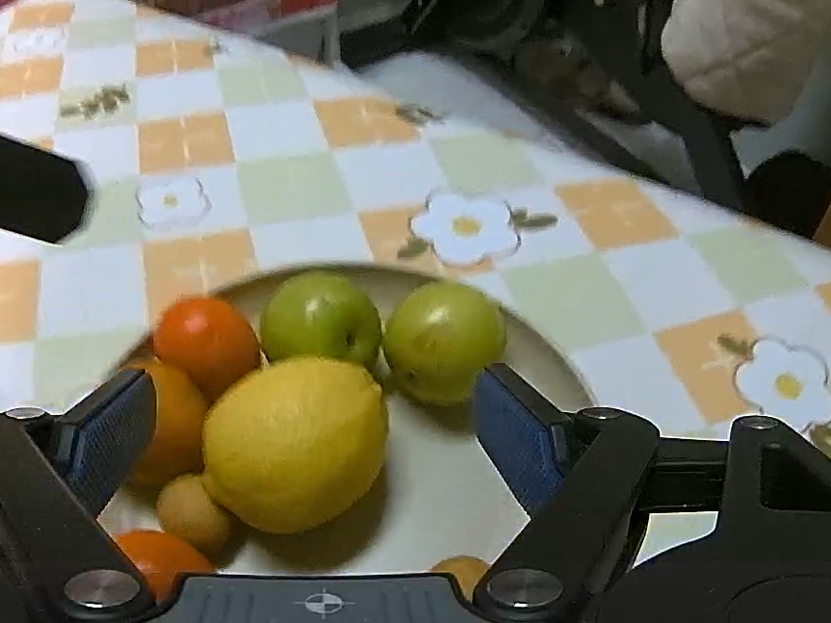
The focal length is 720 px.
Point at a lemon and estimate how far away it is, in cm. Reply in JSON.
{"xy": [297, 434], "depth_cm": 21.1}
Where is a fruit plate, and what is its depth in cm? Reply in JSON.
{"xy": [435, 504], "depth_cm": 24.5}
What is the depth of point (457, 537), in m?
0.234
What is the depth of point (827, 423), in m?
0.253
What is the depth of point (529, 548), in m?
0.063
